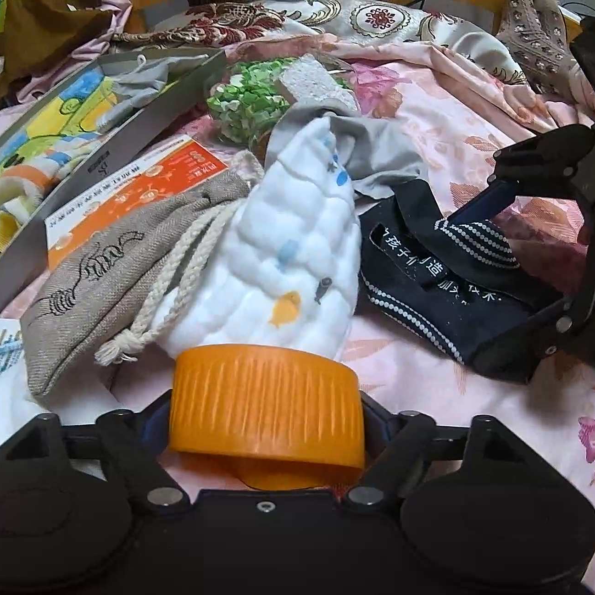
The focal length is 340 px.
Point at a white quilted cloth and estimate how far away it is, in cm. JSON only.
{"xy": [279, 283], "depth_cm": 13.8}
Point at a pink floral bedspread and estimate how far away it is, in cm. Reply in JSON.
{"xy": [454, 111], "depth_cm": 25.2}
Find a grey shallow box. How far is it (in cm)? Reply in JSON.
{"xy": [21, 262], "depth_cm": 20.5}
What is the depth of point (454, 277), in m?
0.167
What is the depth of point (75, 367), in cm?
13.0
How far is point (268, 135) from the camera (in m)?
0.239
